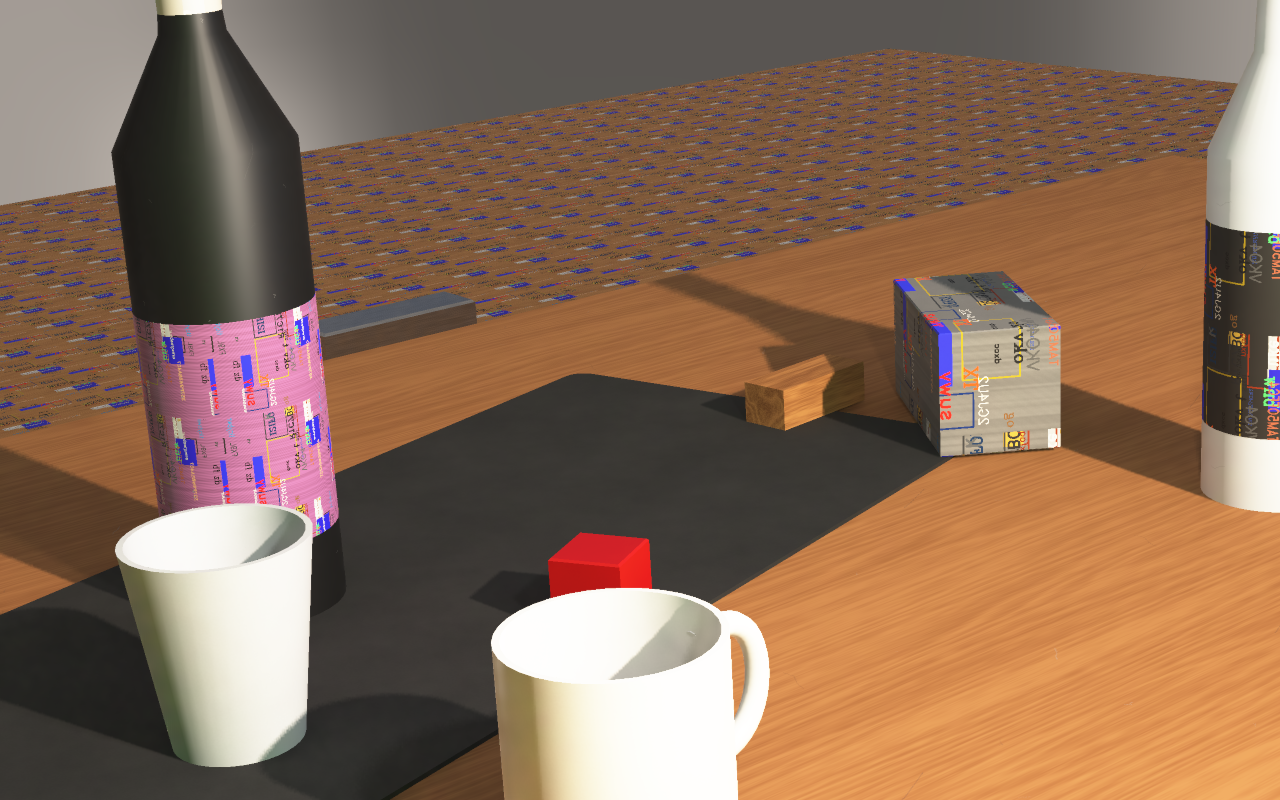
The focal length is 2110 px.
The box at column 977, row 363 vs the bottle at column 225, row 287, which is nearer the lens? the bottle
Work out which of the cup at column 225, row 626 and the block at column 804, row 391 is closer to the camera. the cup
Along the viewing direction, how far away is pixel column 286, row 496? Use m. 1.02 meters
